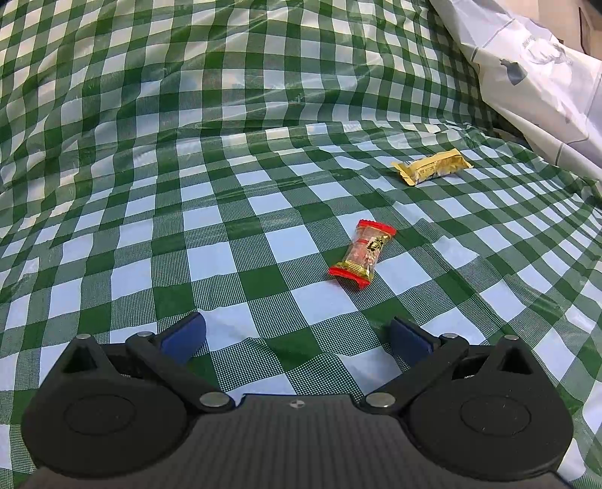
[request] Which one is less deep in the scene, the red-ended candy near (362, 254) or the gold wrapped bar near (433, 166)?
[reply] The red-ended candy sits closer.
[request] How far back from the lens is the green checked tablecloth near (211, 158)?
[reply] The camera is 325 millimetres from the green checked tablecloth near (211, 158).
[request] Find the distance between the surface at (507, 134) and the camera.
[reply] It's roughly 513 millimetres from the lens.
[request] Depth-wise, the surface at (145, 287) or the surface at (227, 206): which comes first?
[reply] It looks like the surface at (145, 287) is nearer.
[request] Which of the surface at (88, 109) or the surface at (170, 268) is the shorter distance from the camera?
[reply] The surface at (170, 268) is nearer.
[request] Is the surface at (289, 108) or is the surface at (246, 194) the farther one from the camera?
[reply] The more distant is the surface at (289, 108).
